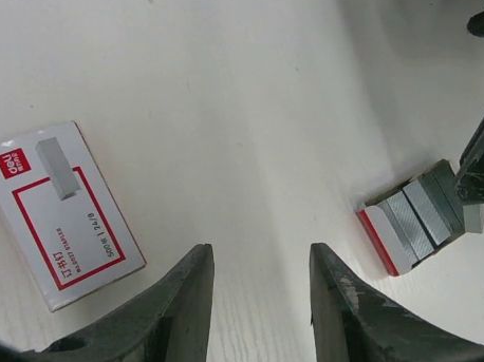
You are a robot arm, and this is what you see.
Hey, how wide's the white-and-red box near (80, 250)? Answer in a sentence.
A gripper closing on the white-and-red box near (80, 250) needs an opening of about 3.8cm.
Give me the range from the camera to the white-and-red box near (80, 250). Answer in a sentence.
The white-and-red box near (80, 250) appears at a camera distance of 17.6cm.
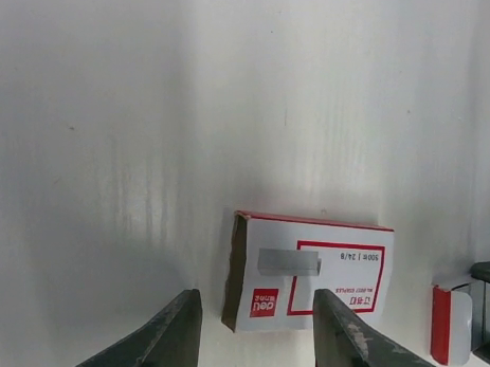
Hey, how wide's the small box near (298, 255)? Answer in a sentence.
A gripper closing on the small box near (298, 255) needs an opening of about 4.1cm.
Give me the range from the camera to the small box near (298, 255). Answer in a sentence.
The small box near (298, 255) appears at a camera distance of 16.1cm.
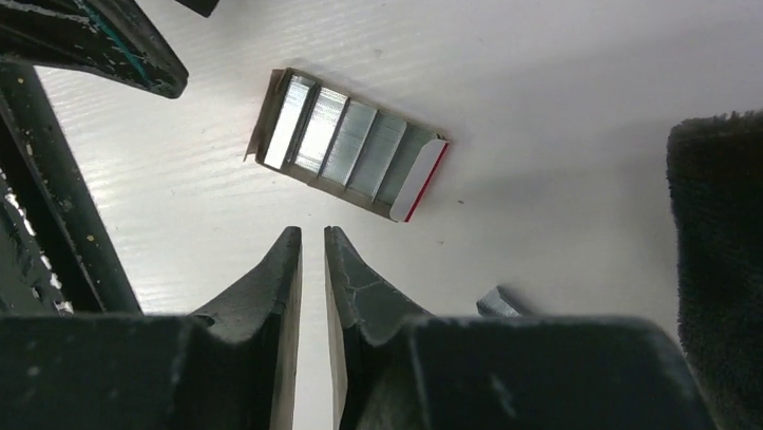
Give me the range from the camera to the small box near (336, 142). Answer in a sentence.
The small box near (336, 142) appears at a camera distance of 19.0cm.
